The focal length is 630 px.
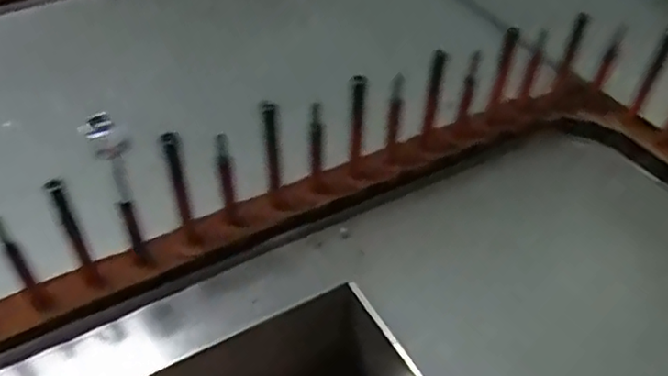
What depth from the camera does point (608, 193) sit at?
84.9 centimetres

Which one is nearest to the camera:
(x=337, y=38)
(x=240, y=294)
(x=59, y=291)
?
(x=59, y=291)

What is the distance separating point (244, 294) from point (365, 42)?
1.664 feet

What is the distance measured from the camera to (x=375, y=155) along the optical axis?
0.746 m

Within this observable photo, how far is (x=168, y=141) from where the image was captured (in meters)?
0.575

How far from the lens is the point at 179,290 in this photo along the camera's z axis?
0.691 m

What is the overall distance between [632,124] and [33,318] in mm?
739

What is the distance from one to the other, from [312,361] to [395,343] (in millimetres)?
124

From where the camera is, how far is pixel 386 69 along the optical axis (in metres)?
0.989

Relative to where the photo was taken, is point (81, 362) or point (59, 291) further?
point (81, 362)

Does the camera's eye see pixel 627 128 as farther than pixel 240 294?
Yes

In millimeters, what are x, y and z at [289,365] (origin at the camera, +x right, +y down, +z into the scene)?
(-50, 199, 706)

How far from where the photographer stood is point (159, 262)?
2.167 ft

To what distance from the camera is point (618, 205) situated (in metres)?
0.840

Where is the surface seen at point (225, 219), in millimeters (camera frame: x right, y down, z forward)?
(-114, 33, 661)

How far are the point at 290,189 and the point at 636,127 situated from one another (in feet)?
1.513

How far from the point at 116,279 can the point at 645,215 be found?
65.2 cm

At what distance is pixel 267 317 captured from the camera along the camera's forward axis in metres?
0.692

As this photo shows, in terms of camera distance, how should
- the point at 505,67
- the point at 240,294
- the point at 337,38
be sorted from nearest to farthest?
the point at 240,294 < the point at 505,67 < the point at 337,38

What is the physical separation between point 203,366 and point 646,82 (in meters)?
0.654

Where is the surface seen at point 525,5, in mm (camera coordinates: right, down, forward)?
(445, -423, 1462)

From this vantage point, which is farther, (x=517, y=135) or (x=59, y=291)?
(x=517, y=135)

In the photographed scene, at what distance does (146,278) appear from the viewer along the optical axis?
0.663 metres
